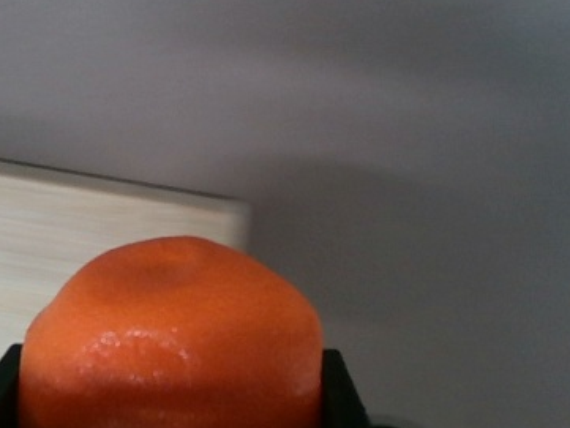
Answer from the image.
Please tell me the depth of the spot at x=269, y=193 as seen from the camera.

around 27.2 cm

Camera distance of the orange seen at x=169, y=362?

around 12.2 cm

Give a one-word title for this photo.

Orange

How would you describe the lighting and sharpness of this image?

Dim and somewhat blurry

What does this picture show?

A rounded, shiny orange object, possibly a fruit, sits between dark gripper parts at the bottom of the view, with the corner of a pale wood-like surface and a plain grey area behind it.

